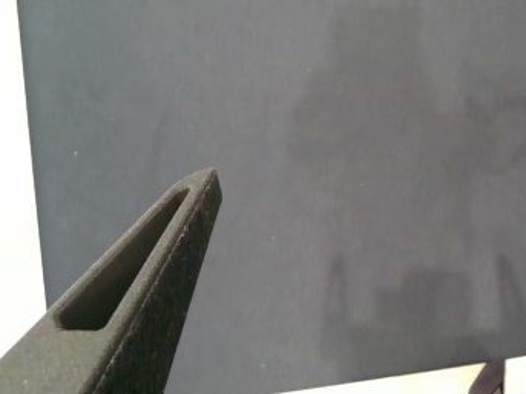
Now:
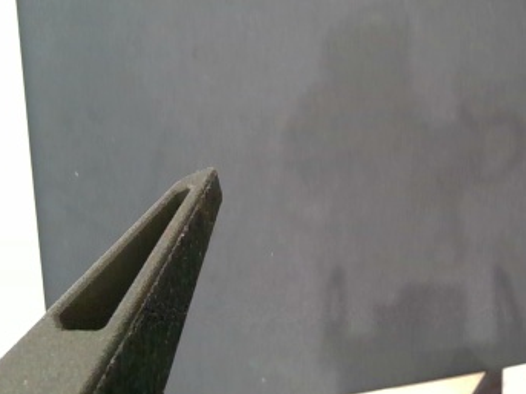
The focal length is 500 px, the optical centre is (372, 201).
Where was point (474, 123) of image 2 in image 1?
[483, 107]
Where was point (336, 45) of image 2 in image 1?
[342, 23]
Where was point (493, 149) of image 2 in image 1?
[502, 134]
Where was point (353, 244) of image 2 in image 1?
[356, 229]
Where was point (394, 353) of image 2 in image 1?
[397, 341]
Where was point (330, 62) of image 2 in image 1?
[336, 41]
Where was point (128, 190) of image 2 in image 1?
[127, 171]
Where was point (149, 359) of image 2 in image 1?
on the gripper
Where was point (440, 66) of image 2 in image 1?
[450, 47]
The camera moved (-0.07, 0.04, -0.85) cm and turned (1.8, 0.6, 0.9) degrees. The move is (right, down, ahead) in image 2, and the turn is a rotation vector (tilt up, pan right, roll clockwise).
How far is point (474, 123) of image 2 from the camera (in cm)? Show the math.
Same point in image 1: (483, 107)
Lens distortion: small
With the camera's turn undone = (483, 107) rotated by (-1.8, -0.6, -0.9) degrees = (476, 122)
Shift in x = 476 − 474 = 2 px, too small to triangulate
Estimated depth ≈ 34.4 cm
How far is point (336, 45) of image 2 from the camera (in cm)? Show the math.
Same point in image 1: (342, 23)
Lens distortion: small
With the camera's turn undone = (342, 23) rotated by (-1.8, -0.6, -0.9) degrees = (334, 41)
Shift in y = 41 − 45 = -4 px, too small to triangulate
Estimated depth ≈ 35.8 cm
